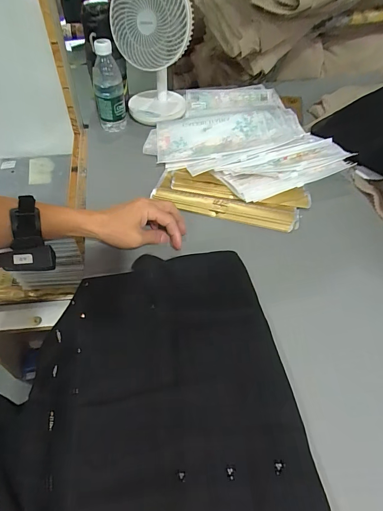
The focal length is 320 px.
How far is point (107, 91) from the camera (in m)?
0.66
